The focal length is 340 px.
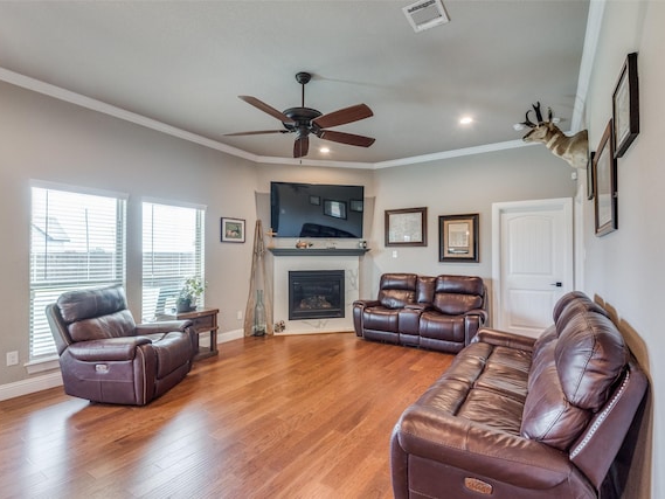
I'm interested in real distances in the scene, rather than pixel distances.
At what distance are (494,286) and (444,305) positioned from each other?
0.83 meters

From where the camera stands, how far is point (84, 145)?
3636mm

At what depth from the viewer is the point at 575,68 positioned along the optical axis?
115 inches

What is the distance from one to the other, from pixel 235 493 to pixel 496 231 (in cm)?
455

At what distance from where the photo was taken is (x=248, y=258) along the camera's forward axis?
18.0 feet

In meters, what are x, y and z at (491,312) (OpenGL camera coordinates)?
(2.36, -0.94, -5.02)

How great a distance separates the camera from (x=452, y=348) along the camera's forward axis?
4.34 m

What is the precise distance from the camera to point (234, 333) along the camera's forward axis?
5.16m

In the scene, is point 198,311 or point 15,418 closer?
point 15,418

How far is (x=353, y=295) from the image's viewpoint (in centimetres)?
581

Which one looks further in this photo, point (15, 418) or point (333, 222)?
point (333, 222)

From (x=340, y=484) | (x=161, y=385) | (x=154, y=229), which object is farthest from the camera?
(x=154, y=229)

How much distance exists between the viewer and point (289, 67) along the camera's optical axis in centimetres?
295

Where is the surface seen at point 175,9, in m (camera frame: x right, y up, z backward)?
(-1.04, 1.60, -2.30)

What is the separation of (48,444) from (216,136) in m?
3.77

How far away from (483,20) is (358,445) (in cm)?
302

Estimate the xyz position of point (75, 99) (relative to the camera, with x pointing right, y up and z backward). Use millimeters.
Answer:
(-2618, 1525, -3541)

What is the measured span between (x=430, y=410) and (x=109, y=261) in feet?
12.3

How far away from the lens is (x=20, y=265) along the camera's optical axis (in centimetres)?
319

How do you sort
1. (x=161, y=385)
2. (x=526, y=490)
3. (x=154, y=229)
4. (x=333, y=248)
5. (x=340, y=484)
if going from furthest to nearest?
1. (x=333, y=248)
2. (x=154, y=229)
3. (x=161, y=385)
4. (x=340, y=484)
5. (x=526, y=490)

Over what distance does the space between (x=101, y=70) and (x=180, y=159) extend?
156 centimetres

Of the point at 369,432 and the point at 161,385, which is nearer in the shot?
the point at 369,432

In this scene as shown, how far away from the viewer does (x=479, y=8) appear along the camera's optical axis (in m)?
2.22
